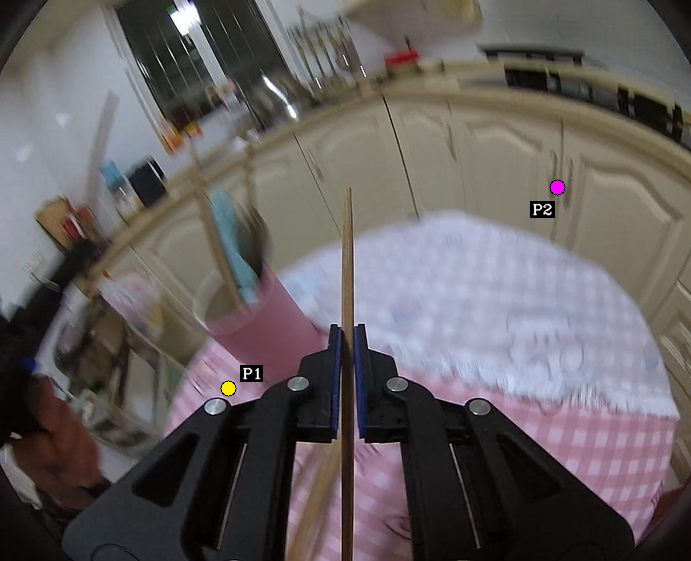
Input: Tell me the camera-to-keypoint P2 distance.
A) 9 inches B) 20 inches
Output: B
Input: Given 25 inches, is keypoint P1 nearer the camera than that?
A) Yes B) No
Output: A
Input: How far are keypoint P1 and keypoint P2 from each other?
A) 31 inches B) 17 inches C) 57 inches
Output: A
